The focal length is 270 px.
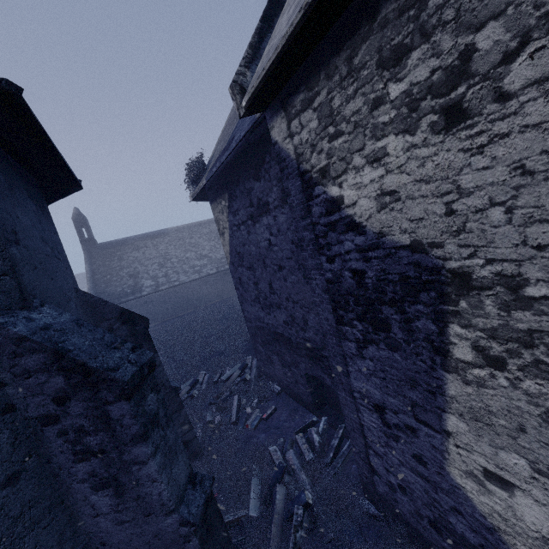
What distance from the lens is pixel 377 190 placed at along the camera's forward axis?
8.99ft

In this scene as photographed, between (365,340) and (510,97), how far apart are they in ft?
9.00

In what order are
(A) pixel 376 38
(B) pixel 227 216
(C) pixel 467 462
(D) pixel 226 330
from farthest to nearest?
(D) pixel 226 330, (B) pixel 227 216, (C) pixel 467 462, (A) pixel 376 38

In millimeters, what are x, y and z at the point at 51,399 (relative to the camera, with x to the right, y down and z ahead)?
(-2309, 1295, 2848)

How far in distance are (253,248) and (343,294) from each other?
4217 mm

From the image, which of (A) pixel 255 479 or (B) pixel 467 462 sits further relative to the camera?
(A) pixel 255 479

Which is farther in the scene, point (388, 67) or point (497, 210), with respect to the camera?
point (388, 67)

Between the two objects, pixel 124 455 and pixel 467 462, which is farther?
pixel 124 455

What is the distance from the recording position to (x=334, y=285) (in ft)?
12.5

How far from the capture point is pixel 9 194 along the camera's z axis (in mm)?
3684

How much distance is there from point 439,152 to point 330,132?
50.4 inches

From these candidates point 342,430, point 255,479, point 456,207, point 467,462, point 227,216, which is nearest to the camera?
point 456,207

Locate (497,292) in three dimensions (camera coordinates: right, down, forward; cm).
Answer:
(170, 14, 209)

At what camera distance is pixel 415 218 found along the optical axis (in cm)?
248

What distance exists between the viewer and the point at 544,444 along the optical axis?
2129 millimetres

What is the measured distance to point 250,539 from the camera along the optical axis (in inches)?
179

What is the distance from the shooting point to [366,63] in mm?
2434

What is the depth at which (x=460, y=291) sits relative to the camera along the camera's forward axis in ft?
7.65

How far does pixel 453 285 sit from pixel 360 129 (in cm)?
170

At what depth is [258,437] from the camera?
7453 mm

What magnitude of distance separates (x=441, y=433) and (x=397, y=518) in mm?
2402

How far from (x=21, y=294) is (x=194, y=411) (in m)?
7.14

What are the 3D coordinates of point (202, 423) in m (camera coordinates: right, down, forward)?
(-2.19, 4.49, 8.28)
